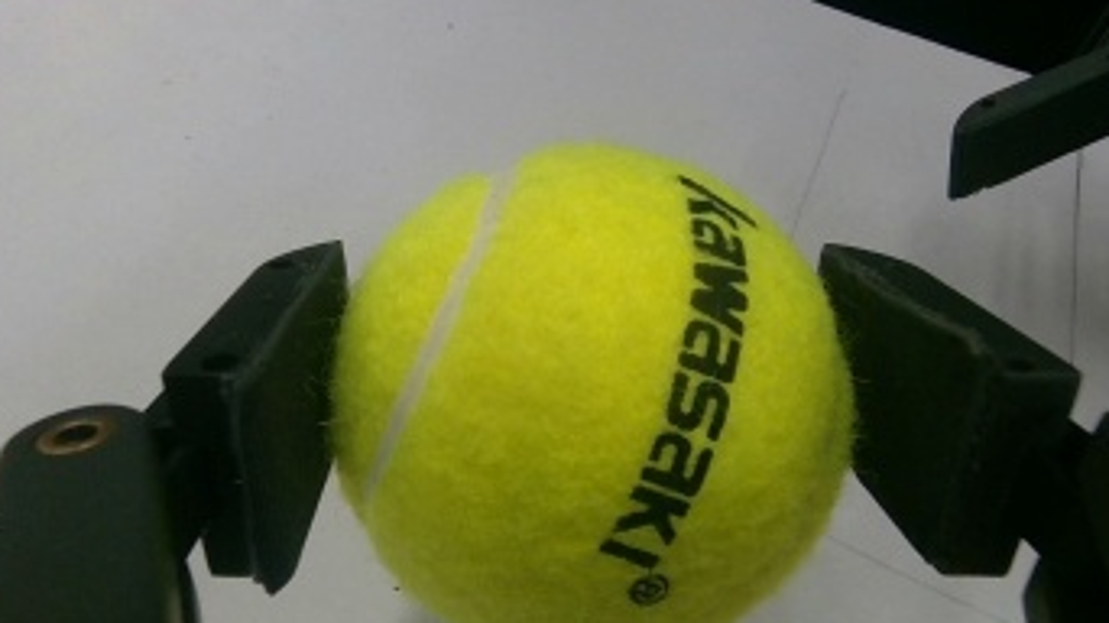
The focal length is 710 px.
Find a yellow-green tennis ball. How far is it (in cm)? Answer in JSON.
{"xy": [595, 410], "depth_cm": 7.5}
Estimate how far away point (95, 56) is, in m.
0.241
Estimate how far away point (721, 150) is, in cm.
25.5
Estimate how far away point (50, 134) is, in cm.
21.8
